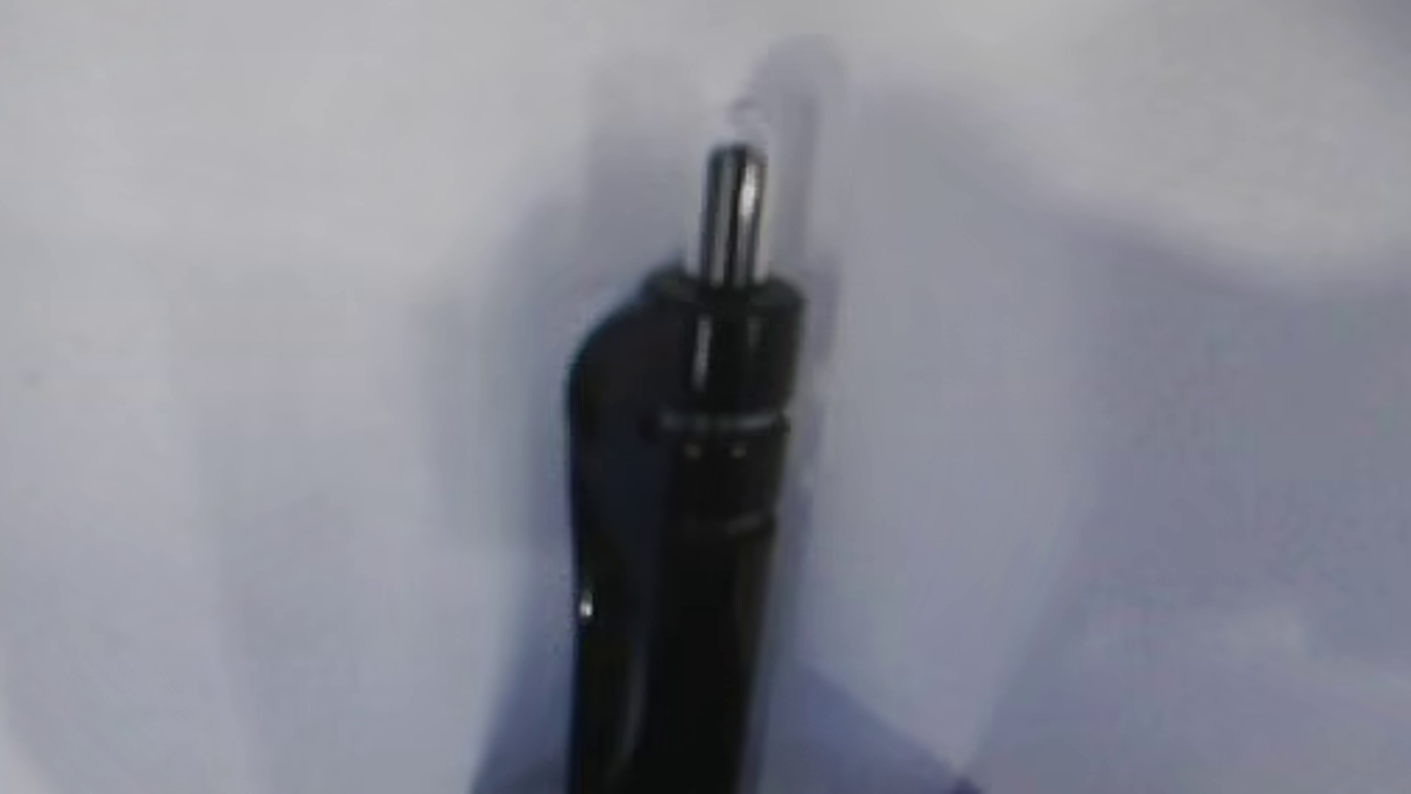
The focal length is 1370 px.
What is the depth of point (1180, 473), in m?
0.10
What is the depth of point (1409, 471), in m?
0.10
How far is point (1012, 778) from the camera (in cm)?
11.3
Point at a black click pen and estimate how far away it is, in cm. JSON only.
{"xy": [683, 376], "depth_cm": 9.0}
